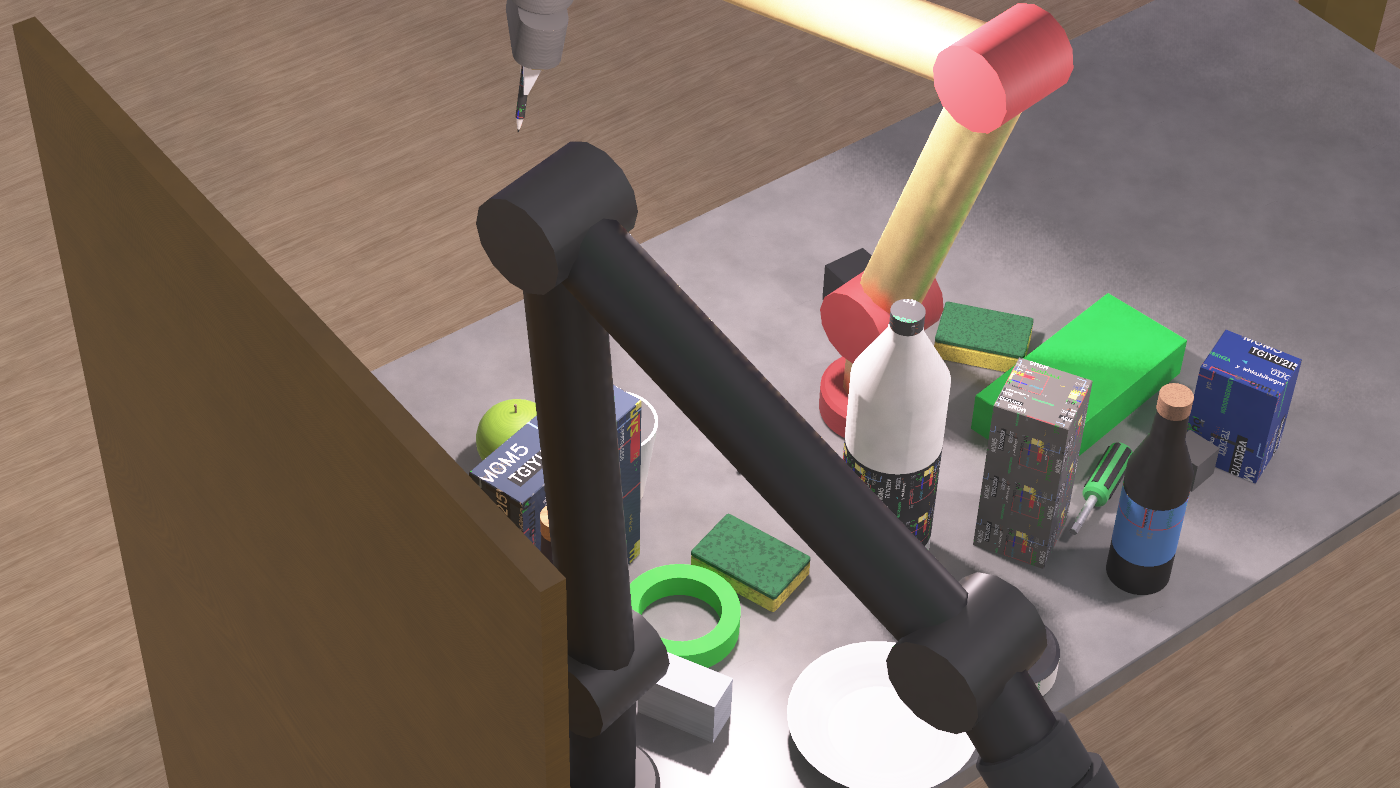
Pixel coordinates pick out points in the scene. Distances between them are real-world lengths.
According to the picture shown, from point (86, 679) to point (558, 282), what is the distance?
1941 mm

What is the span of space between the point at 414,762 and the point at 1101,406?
2.701ft

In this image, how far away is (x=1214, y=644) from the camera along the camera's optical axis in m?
3.512

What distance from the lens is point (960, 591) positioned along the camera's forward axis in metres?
1.681

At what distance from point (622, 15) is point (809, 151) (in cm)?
50.4

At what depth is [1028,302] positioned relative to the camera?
2614mm

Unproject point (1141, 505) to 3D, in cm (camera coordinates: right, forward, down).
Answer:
(39.7, 225.0, 10.0)

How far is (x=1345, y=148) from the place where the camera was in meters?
2.812

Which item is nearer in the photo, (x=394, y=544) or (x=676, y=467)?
(x=394, y=544)

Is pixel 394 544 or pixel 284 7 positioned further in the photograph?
pixel 284 7

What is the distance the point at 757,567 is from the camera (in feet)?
7.573

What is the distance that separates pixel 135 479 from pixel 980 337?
33.33 inches

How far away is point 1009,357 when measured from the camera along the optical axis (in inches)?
99.30

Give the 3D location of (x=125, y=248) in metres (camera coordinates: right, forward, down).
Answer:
(-0.464, 2.021, -0.118)

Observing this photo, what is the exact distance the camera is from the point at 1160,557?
2293 mm

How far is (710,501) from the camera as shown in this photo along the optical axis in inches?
94.48

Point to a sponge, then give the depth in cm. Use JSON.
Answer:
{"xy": [752, 561], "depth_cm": 231.3}

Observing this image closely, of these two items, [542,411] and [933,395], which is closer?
[542,411]
